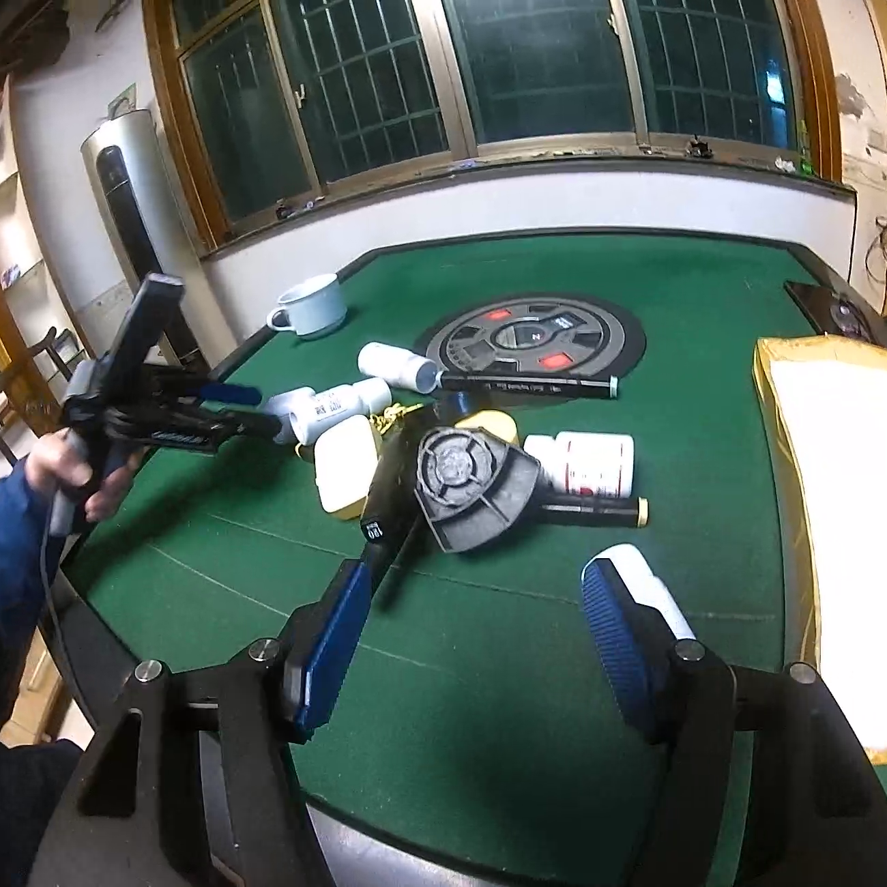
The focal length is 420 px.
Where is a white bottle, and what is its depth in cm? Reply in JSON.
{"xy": [316, 414], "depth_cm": 29.1}
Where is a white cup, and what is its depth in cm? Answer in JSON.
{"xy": [312, 309], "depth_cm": 46.6}
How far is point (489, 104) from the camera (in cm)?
107.5
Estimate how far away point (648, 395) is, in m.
0.29
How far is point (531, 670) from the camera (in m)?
0.17
